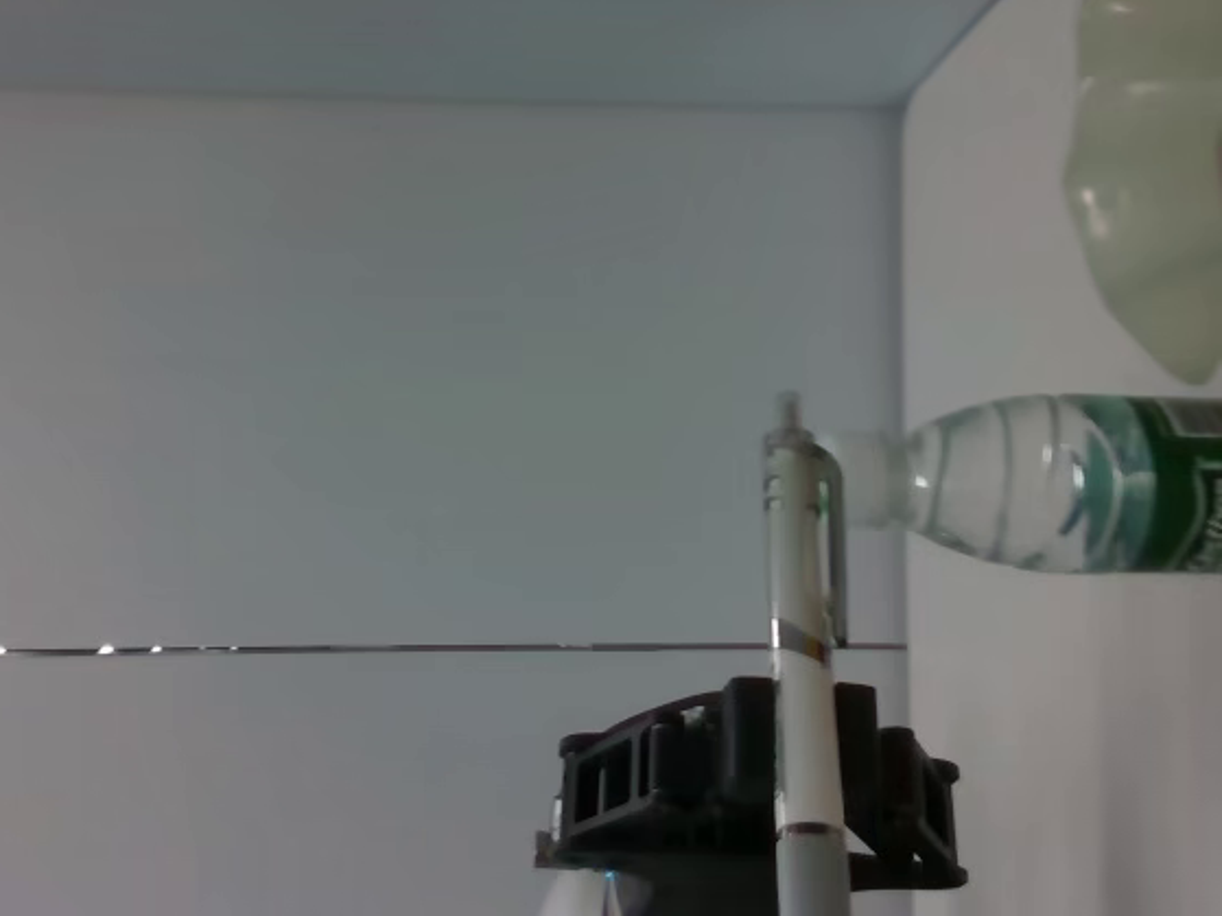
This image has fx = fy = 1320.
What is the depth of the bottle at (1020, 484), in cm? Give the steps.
Physical size ~ 5.7 cm
Edge pixels: (1020, 396), (1020, 569)
Apparent size = 569 - 396 = 173 px
Distance from the camera = focal length * physical size / apparent size = 1320 * 5.7 / 173 = 43.5 cm
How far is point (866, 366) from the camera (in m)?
0.918
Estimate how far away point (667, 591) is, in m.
0.890
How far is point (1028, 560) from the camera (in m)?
0.437
